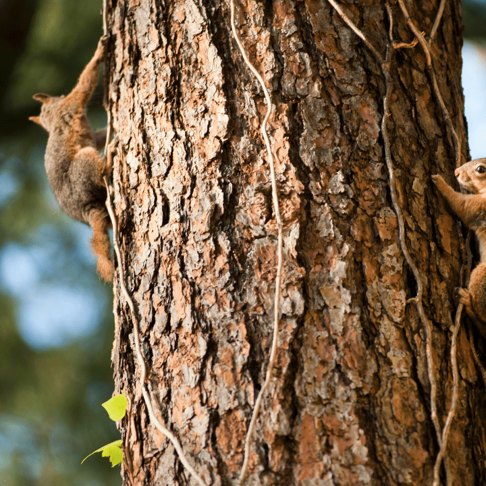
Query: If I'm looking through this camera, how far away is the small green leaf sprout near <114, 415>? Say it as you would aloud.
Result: one thousand forty-two millimetres
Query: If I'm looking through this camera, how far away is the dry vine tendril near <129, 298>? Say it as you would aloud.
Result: one thousand sixty-three millimetres
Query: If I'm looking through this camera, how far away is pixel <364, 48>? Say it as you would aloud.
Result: one thousand eighty-seven millimetres
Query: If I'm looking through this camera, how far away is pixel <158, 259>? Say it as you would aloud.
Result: one thousand forty-four millimetres
